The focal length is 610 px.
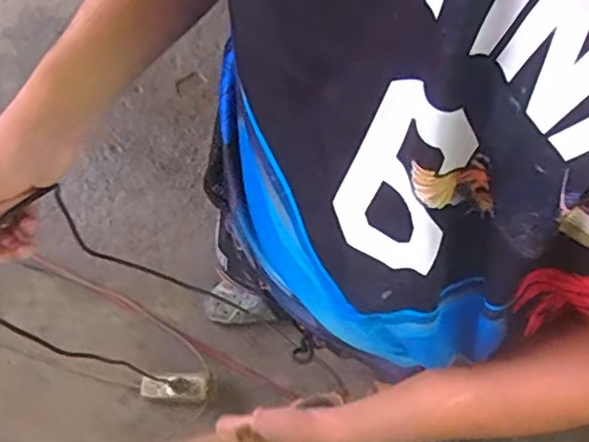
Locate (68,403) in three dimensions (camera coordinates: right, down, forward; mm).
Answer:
(-477, 386, 1277)

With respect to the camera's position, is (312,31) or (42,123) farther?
(42,123)

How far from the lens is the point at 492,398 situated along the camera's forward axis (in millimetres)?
429

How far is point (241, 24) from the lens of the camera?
32.0cm

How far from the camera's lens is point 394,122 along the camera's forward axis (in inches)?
11.52

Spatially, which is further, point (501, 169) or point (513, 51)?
point (501, 169)

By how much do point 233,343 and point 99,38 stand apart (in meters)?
0.983

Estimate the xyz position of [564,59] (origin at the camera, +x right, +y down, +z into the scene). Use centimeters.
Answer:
(9.3, -5.5, 21.2)

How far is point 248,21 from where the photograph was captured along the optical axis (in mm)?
316

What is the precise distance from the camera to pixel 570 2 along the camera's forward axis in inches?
7.91

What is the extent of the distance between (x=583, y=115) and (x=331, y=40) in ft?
0.398

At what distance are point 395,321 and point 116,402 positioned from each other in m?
1.066

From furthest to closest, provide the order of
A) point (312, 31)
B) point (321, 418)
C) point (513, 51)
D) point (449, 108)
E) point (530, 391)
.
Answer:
point (321, 418), point (530, 391), point (312, 31), point (449, 108), point (513, 51)

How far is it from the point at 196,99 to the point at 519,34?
1.391 meters

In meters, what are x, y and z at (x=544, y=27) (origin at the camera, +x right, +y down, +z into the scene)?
(0.086, -0.066, 0.213)

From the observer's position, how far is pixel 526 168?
0.249m

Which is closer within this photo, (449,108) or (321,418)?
(449,108)

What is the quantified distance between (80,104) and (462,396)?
14.10 inches

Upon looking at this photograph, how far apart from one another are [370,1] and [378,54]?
0.025 meters

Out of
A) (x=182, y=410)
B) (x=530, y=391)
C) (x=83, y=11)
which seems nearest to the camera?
(x=530, y=391)

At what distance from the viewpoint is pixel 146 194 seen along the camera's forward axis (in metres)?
1.443

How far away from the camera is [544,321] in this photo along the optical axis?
40.8cm

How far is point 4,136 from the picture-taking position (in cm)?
45.4
